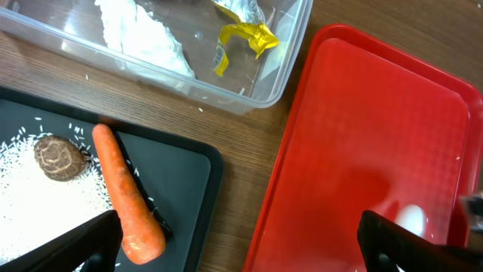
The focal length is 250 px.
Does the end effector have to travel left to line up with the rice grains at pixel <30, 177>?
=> yes
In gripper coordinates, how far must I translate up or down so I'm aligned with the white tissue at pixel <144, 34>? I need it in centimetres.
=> up: 5.7 cm
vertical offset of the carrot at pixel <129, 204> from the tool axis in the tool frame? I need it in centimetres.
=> down: 9.4 cm
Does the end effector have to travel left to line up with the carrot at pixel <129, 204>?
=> yes
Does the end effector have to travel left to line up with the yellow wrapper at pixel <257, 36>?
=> no
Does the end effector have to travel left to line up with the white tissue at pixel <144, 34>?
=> yes
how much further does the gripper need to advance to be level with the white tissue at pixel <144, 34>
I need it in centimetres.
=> 19.1 cm
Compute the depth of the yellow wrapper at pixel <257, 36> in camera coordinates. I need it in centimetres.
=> 28.2 cm
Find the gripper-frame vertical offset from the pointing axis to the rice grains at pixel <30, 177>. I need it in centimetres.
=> down: 7.5 cm
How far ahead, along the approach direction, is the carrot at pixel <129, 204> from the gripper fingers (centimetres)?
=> 11.6 cm
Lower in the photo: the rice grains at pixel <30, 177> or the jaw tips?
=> the jaw tips
